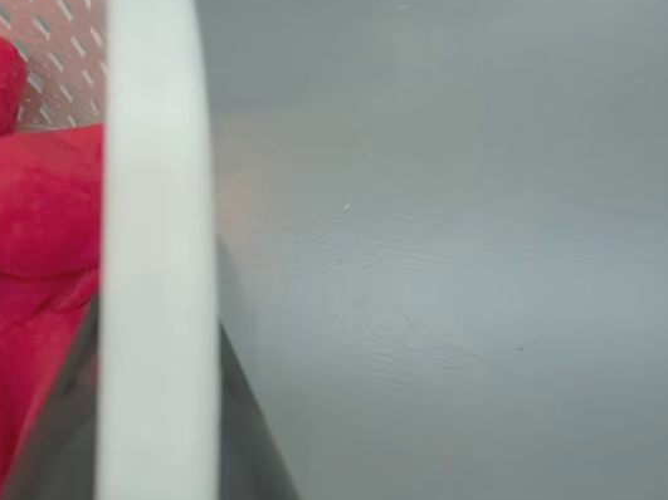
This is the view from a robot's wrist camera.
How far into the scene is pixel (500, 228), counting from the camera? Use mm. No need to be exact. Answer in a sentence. The picture puts pixel (500, 228) at a depth of 295 mm.
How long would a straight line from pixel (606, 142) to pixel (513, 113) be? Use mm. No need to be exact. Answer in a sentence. Going straight from pixel (606, 142) to pixel (513, 113) covers 43 mm.
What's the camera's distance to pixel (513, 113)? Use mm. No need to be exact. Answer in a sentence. The camera sees pixel (513, 113) at a depth of 307 mm.
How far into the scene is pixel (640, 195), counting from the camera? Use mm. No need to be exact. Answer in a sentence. The z-distance from the camera to pixel (640, 195) is 314 mm.
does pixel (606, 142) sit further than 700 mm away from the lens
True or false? false
